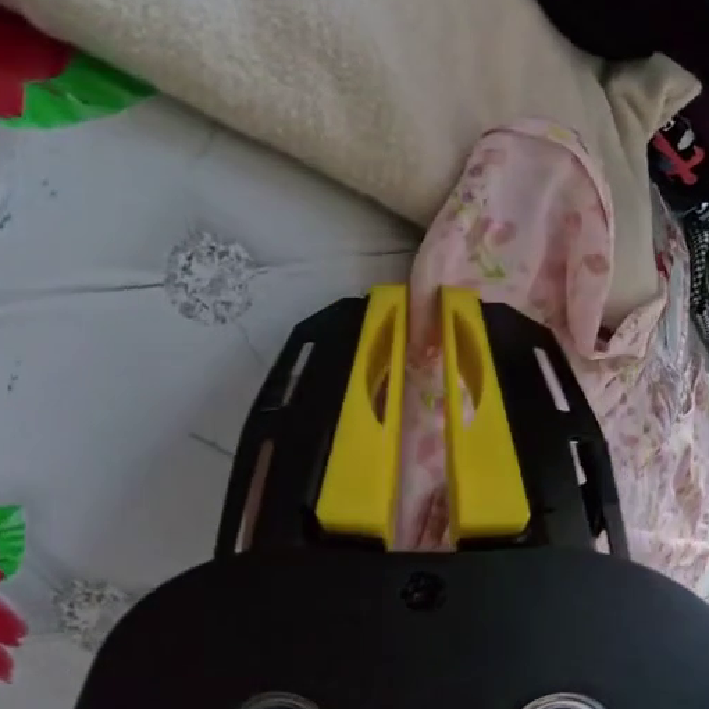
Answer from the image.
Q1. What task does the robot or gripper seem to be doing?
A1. Picking up or handling fabric

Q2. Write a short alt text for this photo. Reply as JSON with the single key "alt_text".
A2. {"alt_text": "A black gripper with yellow fingers over pink floral fabric, beside a beige cloth and a pale patterned surface"}

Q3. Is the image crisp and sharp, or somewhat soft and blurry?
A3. Somewhat soft and blurry

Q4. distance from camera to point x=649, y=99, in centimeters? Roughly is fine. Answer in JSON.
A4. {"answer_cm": 24}

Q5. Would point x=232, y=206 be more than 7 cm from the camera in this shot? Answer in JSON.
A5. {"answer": true}

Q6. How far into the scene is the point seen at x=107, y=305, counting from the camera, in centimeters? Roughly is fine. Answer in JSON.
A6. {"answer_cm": 12}

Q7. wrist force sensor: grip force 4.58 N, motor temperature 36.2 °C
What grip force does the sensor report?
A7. 4.58 N

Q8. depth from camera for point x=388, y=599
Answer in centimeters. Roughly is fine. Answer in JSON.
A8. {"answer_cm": 5}

